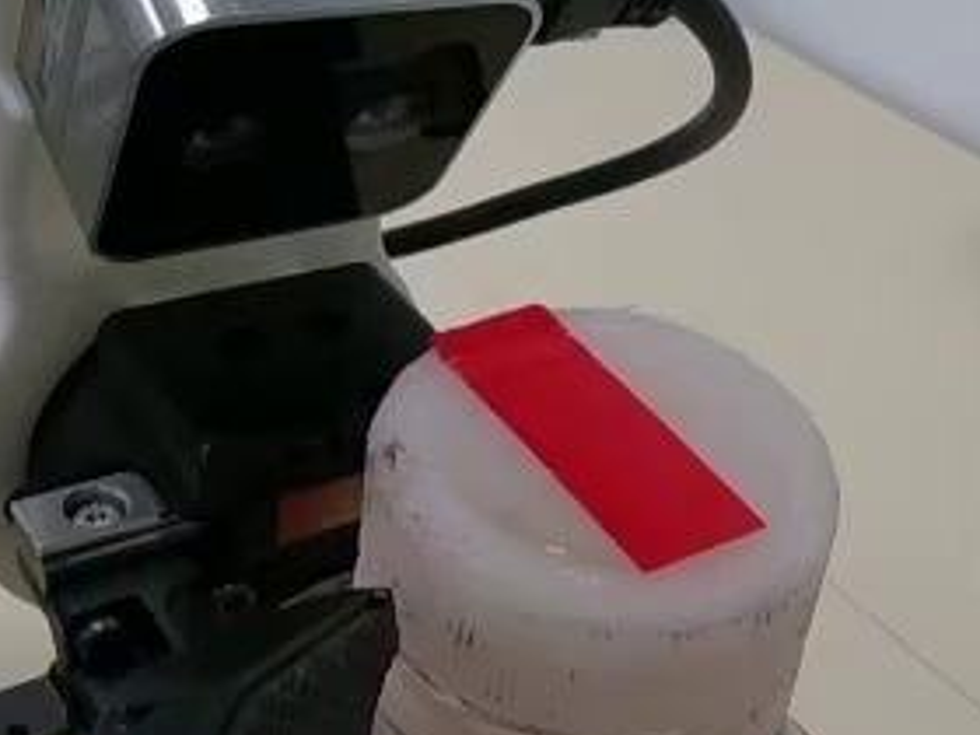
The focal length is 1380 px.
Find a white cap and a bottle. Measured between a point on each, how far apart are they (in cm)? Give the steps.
White cap: pixel (579, 684), depth ≈ 11.4 cm
Bottle: pixel (600, 502), depth ≈ 11.9 cm
Difference in the image plane ≈ 1.5 cm
Depth difference = 11.9 - 11.4 = 0.5 cm
Distance = √(difference in the image plane² + depth difference²) = √(1.5² + 0.5²) = 1.6 cm
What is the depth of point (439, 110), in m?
0.149
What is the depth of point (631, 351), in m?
0.134
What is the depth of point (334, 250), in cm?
17.3
